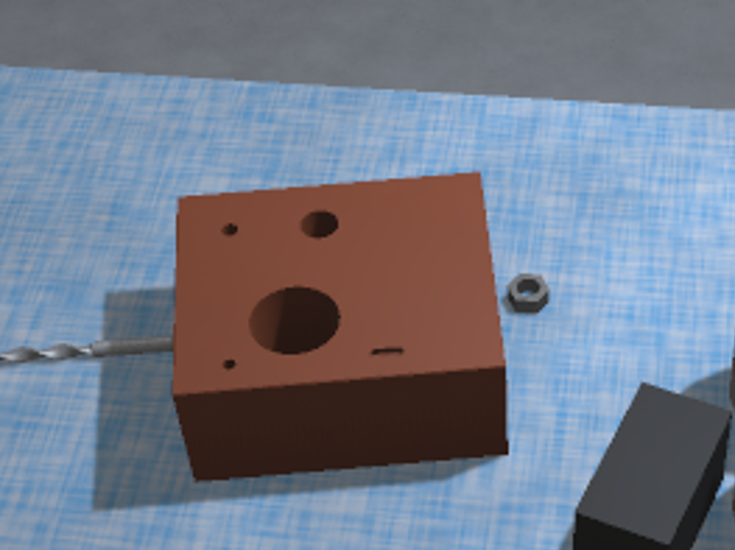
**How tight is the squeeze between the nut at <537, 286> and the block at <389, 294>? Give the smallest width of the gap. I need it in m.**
0.008 m

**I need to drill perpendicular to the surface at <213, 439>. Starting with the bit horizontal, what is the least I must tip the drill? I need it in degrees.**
0 deg

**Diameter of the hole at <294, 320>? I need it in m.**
0.036 m

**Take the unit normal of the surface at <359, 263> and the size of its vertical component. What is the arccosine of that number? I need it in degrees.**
0 deg

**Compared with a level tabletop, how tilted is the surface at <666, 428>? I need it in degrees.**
0 deg

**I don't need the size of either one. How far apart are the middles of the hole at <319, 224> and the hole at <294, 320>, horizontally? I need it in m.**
0.054 m

